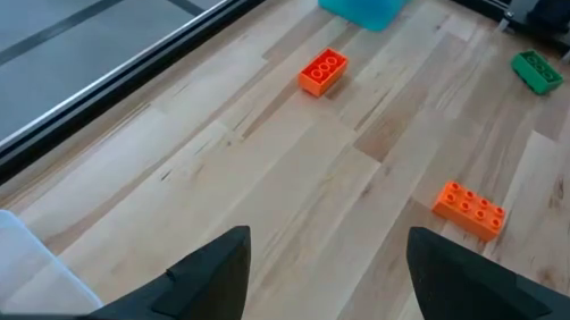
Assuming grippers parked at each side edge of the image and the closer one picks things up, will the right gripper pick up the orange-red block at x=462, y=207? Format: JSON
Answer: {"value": "yes"}
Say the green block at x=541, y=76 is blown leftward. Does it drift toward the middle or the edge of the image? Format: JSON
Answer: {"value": "the middle"}
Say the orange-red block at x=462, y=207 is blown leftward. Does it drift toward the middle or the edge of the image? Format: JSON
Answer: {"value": "the middle"}
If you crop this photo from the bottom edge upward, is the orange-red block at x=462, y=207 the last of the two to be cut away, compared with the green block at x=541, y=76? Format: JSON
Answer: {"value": "no"}
